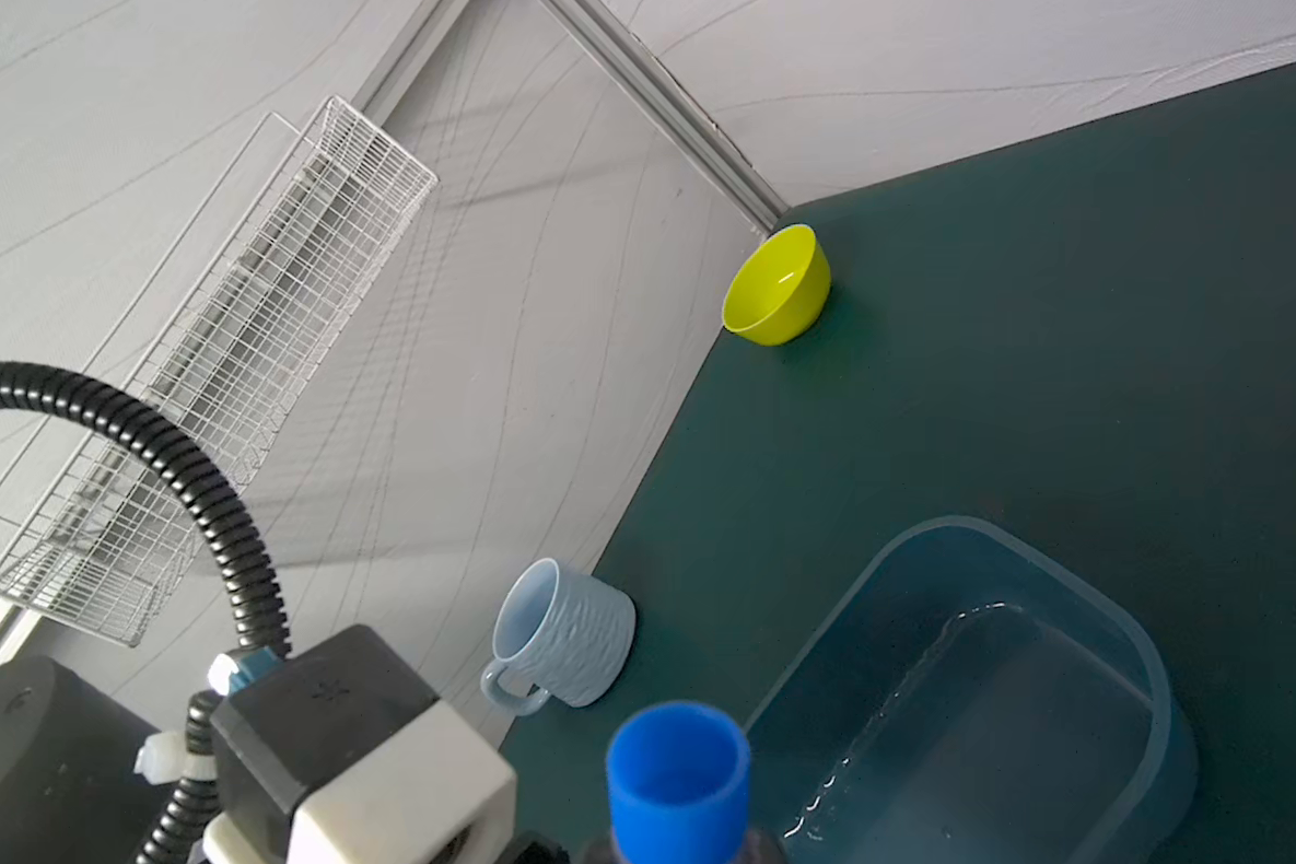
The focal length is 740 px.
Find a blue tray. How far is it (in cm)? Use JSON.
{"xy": [1170, 730], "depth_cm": 25.8}
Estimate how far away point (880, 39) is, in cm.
60.2
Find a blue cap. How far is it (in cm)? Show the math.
Pixel: (677, 786)
Endpoints: (610, 814), (748, 814)
Apparent size = 748 - 610 = 138 px
Actual size ≈ 1.5 cm
Distance from the camera = focal length × actual size / apparent size = 740 × 1.5 / 138 = 8.0 cm
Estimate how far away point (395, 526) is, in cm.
69.3
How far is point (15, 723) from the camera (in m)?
0.164
